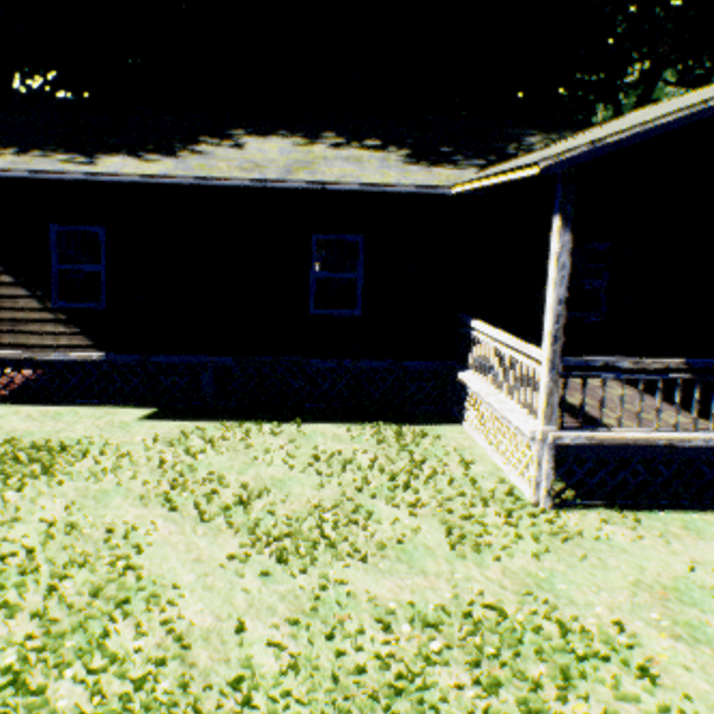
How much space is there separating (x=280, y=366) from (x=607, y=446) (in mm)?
6690

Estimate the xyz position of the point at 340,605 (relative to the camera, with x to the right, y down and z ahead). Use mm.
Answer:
(-173, 2399, 6757)

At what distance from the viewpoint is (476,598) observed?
7.08m

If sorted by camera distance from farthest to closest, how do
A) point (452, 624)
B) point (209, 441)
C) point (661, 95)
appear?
1. point (661, 95)
2. point (209, 441)
3. point (452, 624)

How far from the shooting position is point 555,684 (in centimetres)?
575

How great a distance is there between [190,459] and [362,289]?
496cm

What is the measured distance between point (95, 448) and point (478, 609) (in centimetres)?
693

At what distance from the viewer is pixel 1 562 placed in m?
7.25

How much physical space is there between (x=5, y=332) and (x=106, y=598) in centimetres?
831

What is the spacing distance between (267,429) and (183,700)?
725cm

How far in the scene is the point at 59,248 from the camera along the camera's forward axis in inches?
748

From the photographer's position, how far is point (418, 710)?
5295 mm

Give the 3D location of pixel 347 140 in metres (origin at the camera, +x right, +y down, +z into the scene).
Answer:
(-0.24, -4.72, 14.84)

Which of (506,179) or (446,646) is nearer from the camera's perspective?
(446,646)

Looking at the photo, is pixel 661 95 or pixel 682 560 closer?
pixel 682 560

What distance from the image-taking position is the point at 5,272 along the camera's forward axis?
42.3 feet

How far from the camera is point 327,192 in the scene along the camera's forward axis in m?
13.3

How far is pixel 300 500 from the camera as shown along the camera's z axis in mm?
9369

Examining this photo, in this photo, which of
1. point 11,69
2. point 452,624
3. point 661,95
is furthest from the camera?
point 661,95

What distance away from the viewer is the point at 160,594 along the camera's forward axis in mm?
6728

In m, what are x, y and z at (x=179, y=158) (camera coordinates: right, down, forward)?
(-3.35, -3.75, 12.66)

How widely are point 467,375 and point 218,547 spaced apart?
6.38 metres

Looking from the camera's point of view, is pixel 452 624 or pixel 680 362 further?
pixel 680 362
